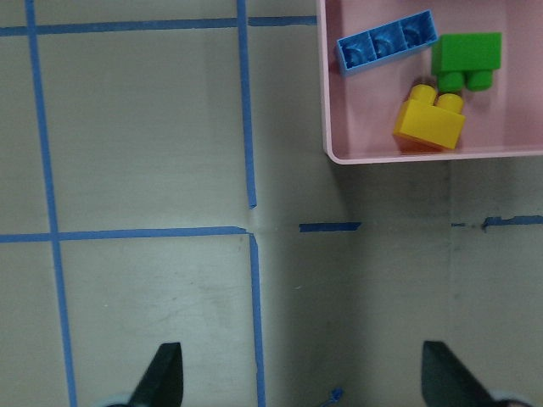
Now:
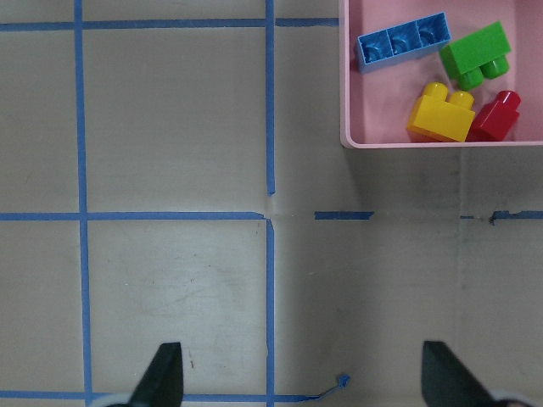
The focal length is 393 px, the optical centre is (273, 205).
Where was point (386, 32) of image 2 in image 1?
[368, 33]
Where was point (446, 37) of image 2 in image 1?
[433, 37]
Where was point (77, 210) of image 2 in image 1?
[48, 230]
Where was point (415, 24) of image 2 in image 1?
[399, 24]
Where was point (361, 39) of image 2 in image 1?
[342, 42]
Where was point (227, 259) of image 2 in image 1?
[210, 277]
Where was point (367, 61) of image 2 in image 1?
[349, 66]
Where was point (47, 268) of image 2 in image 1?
[21, 292]
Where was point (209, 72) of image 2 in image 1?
[180, 79]
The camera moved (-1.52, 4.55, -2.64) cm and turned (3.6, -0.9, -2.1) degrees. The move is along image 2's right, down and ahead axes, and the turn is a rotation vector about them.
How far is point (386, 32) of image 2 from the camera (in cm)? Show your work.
In image 1: (368, 33)
Lens distortion: small
Corrected for the turn = (368, 33) rotated by (-3.6, 0.9, 2.1) degrees = (378, 65)
Shift in y = 65 - 32 = 33 px
Pixels from centre = 65 - 205 = -140 px
Depth = (focal length · move down - pixels from centre · move ahead) / shift = (393 · 4.55 - (-140) · (-2.64)) / 33 = (1788.15 - 369.6) / 33 = 1418.55 / 33 = 43.0 cm
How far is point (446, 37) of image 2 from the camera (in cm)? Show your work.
In image 1: (433, 37)
Lens distortion: small
Corrected for the turn = (433, 37) rotated by (-3.6, 0.9, 2.1) degrees = (442, 70)
Shift in y = 70 - 37 = 33 px
Pixels from centre = 70 - 205 = -135 px
Depth = (focal length · move down - pixels from centre · move ahead) / shift = (393 · 4.55 - (-135) · (-2.64)) / 33 = (1788.15 - 356.4) / 33 = 1431.75 / 33 = 43.4 cm
